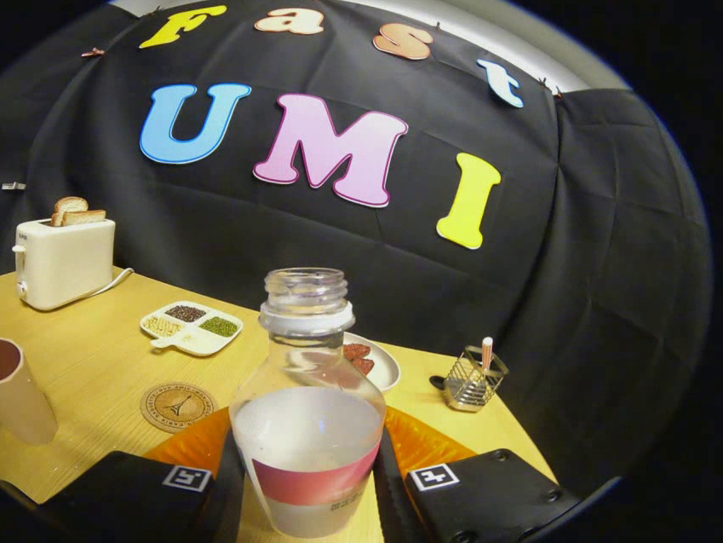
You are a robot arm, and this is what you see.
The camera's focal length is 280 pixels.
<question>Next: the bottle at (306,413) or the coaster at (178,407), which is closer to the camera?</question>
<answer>The bottle.</answer>
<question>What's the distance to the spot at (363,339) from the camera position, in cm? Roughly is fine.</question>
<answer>Approximately 52 cm.</answer>
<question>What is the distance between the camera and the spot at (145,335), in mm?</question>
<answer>Approximately 332 mm.</answer>
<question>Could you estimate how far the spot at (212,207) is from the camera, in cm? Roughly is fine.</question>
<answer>Approximately 61 cm.</answer>
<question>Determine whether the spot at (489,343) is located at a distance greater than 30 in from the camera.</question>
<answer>No.</answer>
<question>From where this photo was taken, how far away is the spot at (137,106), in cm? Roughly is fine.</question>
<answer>Approximately 49 cm.</answer>
